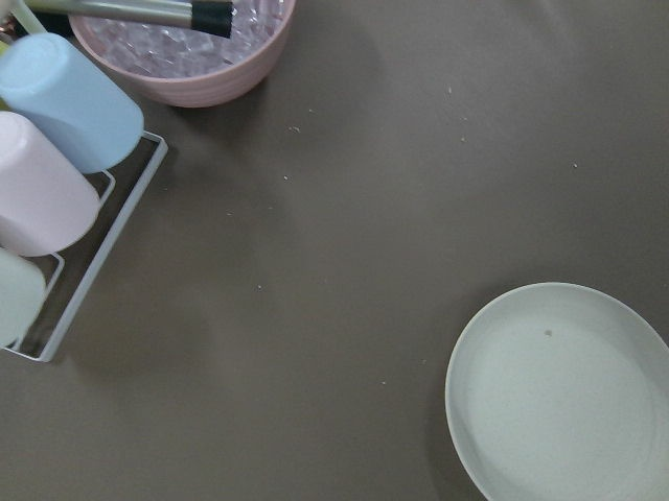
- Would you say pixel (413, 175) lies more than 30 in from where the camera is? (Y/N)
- N
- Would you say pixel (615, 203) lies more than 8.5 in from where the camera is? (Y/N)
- Y
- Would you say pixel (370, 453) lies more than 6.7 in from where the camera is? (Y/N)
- Y
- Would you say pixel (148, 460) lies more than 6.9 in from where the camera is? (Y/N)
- Y
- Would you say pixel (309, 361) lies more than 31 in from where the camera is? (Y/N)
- N
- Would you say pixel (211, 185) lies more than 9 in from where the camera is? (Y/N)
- Y
